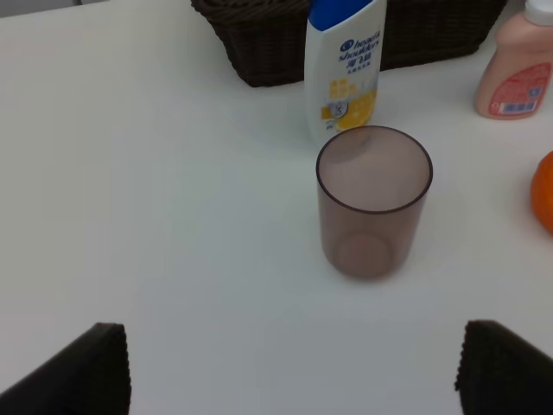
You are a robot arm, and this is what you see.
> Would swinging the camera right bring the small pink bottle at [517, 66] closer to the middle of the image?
Yes
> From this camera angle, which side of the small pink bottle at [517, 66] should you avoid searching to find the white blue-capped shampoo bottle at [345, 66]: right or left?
Right
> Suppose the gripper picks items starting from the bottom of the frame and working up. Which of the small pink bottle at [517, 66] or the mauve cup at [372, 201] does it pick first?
The mauve cup
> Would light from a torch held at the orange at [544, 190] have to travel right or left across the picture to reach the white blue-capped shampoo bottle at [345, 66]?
Left
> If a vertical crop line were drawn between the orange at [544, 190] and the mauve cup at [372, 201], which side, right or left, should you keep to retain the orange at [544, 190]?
Right
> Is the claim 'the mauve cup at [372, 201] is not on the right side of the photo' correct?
No
